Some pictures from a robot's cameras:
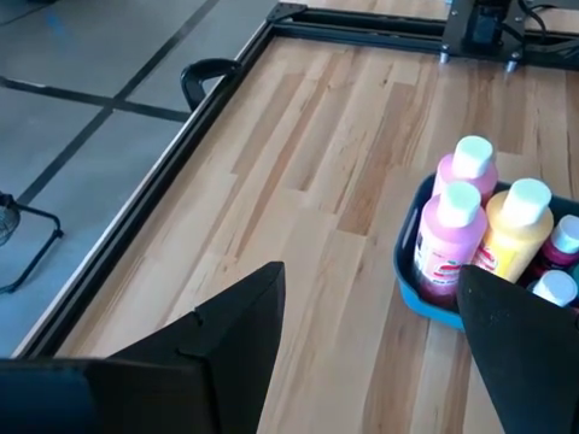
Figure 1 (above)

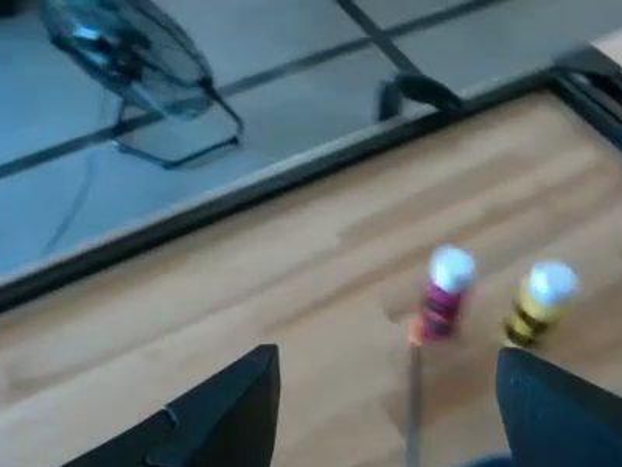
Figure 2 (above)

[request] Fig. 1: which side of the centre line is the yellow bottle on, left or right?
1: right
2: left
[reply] 1
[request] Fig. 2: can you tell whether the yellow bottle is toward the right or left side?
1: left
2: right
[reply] 2
